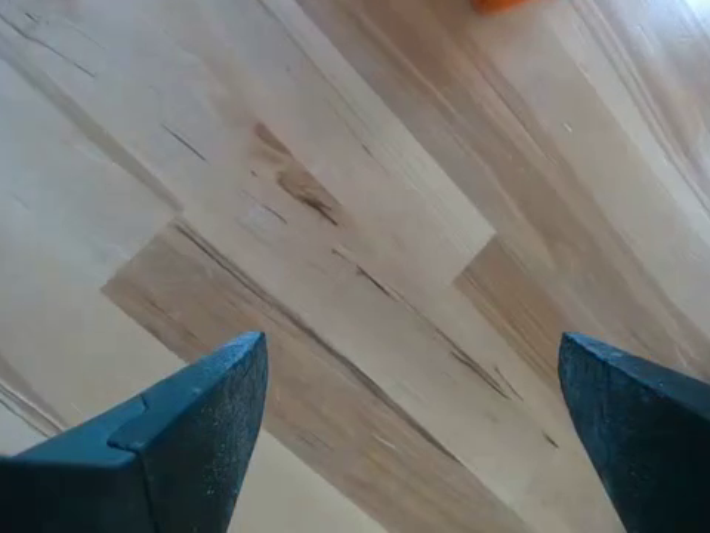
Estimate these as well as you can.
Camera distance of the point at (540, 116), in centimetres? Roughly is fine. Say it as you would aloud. Twenty-three centimetres
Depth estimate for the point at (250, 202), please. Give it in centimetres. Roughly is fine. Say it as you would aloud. Nineteen centimetres
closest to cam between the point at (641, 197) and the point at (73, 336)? The point at (73, 336)
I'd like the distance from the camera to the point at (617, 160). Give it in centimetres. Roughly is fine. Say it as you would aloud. Twenty-four centimetres
